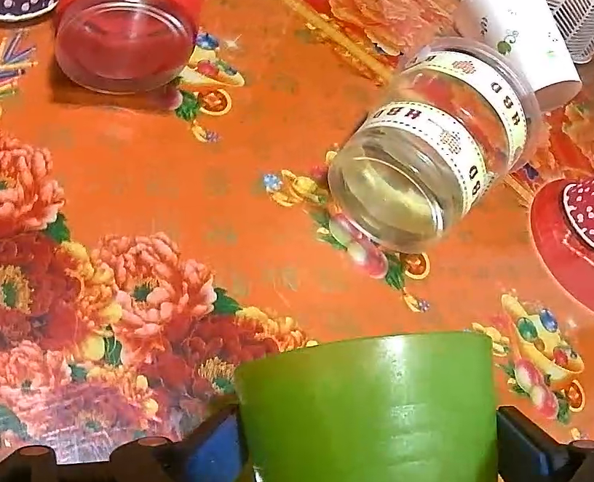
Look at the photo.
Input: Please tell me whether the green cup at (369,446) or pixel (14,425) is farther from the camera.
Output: pixel (14,425)
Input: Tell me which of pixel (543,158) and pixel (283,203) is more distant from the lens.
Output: pixel (543,158)
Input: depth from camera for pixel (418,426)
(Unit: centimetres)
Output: 10.7 centimeters
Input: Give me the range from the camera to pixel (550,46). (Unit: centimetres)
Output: 29.1 centimeters
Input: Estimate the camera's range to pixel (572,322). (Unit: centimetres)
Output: 26.1 centimeters
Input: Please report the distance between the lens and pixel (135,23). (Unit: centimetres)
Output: 17.5 centimeters
